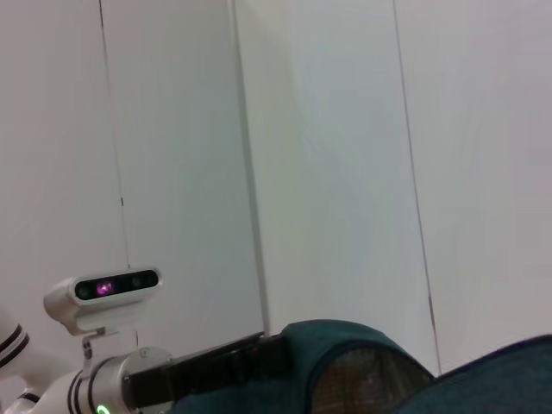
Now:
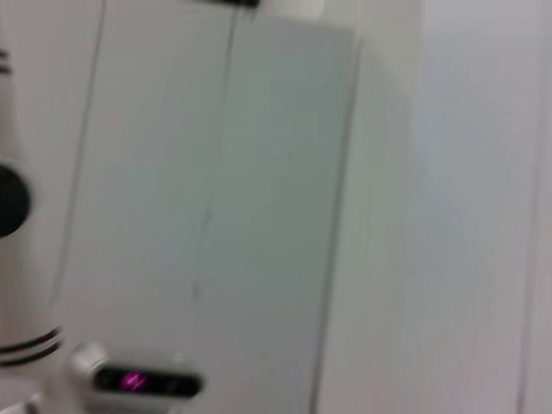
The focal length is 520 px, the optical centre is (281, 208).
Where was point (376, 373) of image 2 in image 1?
[311, 308]
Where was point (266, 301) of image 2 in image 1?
[200, 265]
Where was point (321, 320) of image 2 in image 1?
[256, 271]
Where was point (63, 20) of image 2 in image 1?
out of view
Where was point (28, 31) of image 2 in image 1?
out of view
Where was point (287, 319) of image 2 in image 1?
[224, 277]
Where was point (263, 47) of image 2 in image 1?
[138, 15]
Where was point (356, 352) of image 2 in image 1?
[291, 292]
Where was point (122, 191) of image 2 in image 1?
[28, 191]
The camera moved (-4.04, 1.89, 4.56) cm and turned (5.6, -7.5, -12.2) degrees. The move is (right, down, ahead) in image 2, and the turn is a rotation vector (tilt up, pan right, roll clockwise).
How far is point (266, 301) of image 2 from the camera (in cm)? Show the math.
Match in image 1: (200, 265)
Lens distortion: small
Corrected for the turn = (200, 265) rotated by (-5.6, 7.5, 12.2) degrees = (252, 304)
Shift in x = 252 − 266 = -14 px
Pixels from centre = 252 − 281 = -29 px
Depth = (focal length × move right − pixels from centre × move ahead) ÷ shift = (520 × (-4.04) − (-29) × 4.56) ÷ (-14) = (-2100.8 − (-132.24)) ÷ (-14) = -1968.56 ÷ (-14) = 140.6 cm
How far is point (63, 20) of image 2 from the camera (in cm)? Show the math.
Match in image 1: out of view, so can't triangulate
Depth ≈ 140.6 cm
